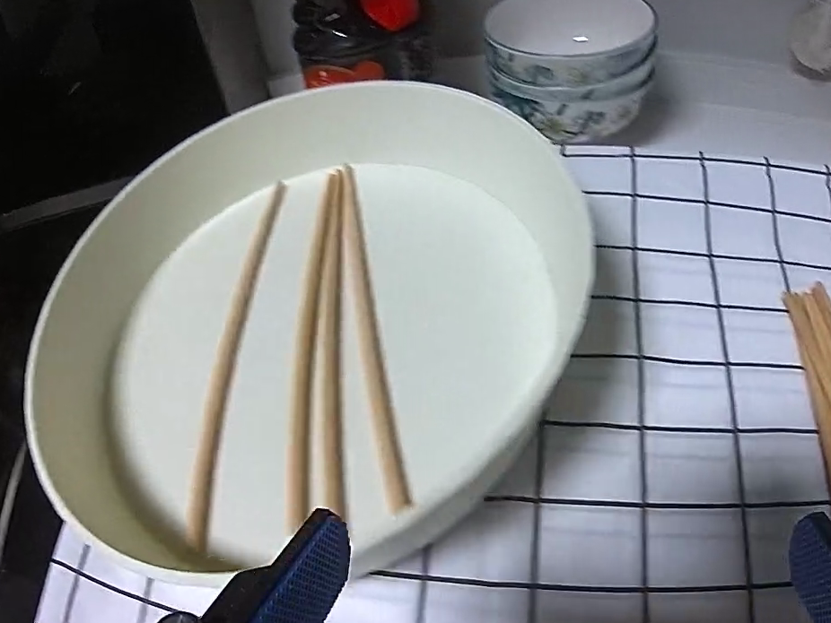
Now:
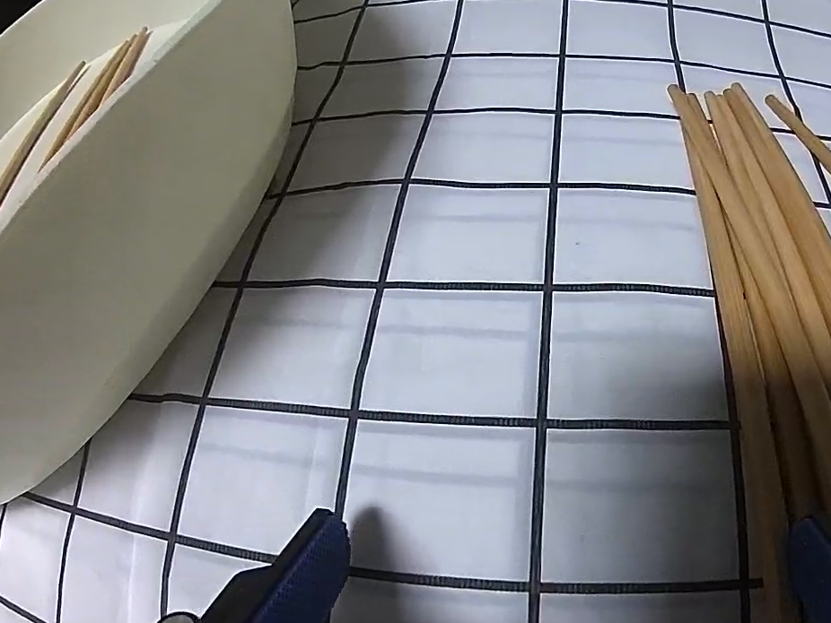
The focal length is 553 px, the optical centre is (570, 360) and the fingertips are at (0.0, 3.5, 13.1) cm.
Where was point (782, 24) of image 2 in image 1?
out of view
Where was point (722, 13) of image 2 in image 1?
[806, 217]
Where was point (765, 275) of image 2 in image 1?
out of view
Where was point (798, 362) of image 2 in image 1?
out of view
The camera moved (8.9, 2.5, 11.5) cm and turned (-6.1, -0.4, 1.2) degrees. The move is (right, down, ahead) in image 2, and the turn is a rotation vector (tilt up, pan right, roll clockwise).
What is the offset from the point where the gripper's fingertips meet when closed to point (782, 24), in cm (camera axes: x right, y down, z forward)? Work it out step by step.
In image 1: out of view, so can't triangulate
Depth ≈ 21.3 cm
Right of the camera ≈ 10.1 cm
Down from the camera ≈ -16.0 cm
Offset = (right, down, depth) − fingertips = (10.1, -16.0, 21.3) − (0.0, 3.5, 13.1) = (10.1, -19.5, 8.2) cm
Would the fingertips close on that exact spot? no
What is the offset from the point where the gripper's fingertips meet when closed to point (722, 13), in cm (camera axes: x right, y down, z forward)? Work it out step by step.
In image 1: (806, 217)
Lens distortion: too large to triangulate
Depth ≈ 21.1 cm
Right of the camera ≈ 7.0 cm
Down from the camera ≈ -16.0 cm
Offset = (right, down, depth) − fingertips = (7.0, -16.0, 21.1) − (0.0, 3.5, 13.1) = (7.0, -19.5, 8.0) cm
Would the fingertips close on that exact spot? no
